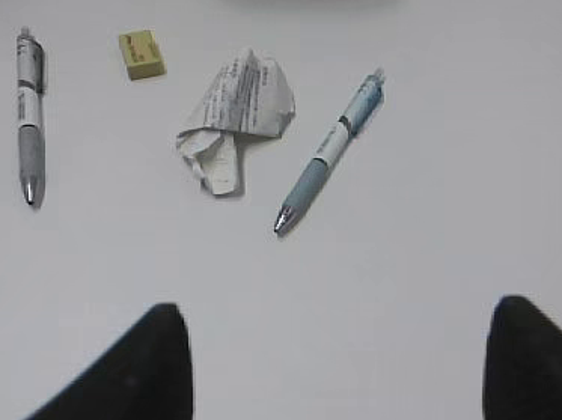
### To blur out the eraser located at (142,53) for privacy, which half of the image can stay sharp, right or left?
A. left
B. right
B.

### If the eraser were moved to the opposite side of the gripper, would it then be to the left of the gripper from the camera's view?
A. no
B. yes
A.

